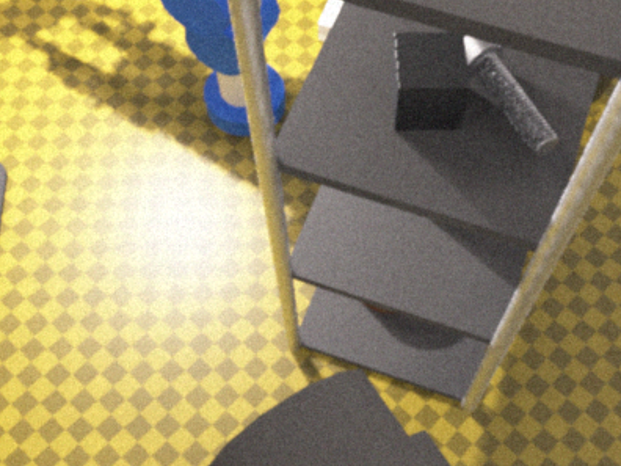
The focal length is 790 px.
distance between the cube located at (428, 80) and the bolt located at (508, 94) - 65 millimeters.
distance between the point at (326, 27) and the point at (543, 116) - 556 millimeters.
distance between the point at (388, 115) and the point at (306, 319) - 368 millimeters.
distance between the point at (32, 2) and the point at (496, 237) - 864 millimeters.
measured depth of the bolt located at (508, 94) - 552 millimeters.
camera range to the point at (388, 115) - 576 millimeters.
